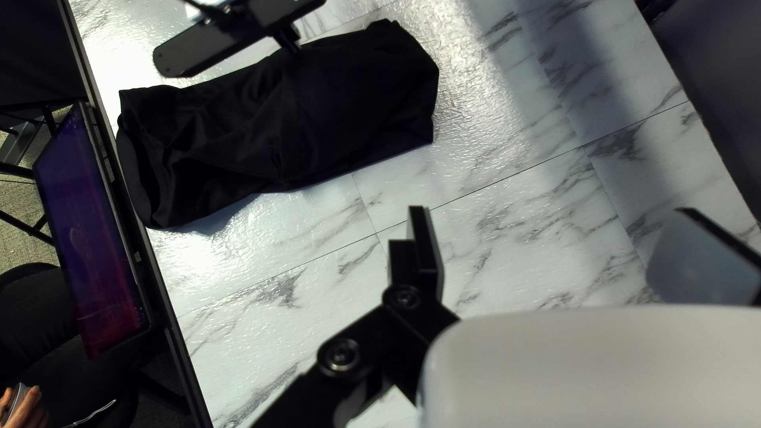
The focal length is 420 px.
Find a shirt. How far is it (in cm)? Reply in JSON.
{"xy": [278, 127], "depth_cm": 57.3}
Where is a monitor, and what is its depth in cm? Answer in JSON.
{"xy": [90, 237], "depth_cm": 61.5}
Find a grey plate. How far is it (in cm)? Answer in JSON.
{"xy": [698, 262], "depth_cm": 12.8}
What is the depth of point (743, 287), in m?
0.11
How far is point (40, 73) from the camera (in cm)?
68.2
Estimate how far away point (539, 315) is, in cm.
8.0
